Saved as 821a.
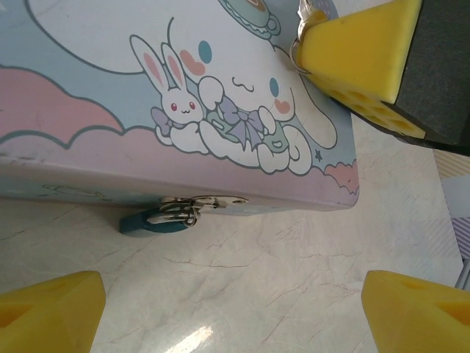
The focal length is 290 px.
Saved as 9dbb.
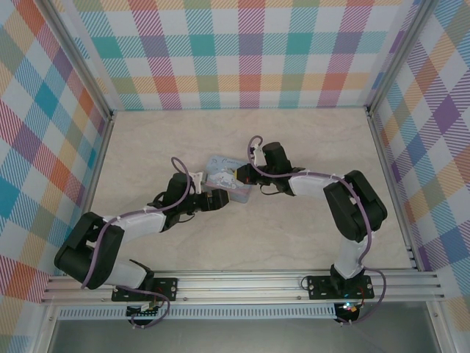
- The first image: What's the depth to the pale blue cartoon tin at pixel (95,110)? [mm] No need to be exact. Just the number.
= 67
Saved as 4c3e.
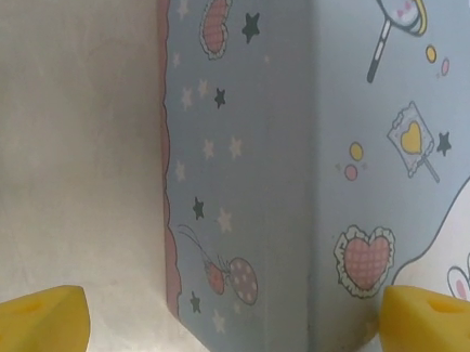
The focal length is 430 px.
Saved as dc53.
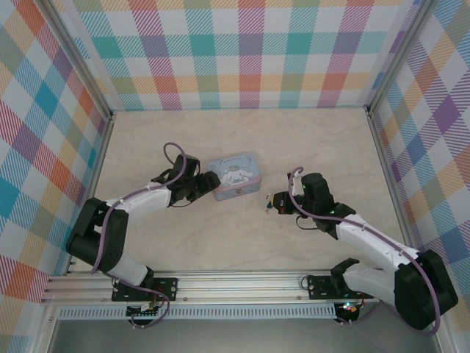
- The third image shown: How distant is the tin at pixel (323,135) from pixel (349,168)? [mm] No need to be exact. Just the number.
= 9
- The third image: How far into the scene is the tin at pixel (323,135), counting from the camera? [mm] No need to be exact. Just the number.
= 78
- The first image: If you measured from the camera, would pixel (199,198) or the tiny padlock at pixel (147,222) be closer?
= pixel (199,198)
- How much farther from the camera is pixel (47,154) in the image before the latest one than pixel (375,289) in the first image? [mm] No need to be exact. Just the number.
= 36
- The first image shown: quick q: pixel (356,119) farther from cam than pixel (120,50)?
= yep
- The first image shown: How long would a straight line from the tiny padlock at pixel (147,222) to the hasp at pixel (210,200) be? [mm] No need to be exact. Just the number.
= 36
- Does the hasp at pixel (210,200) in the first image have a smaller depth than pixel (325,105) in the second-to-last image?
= nope
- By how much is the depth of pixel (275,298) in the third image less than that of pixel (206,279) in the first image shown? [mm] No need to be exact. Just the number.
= 79
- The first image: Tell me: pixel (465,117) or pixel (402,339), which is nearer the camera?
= pixel (402,339)
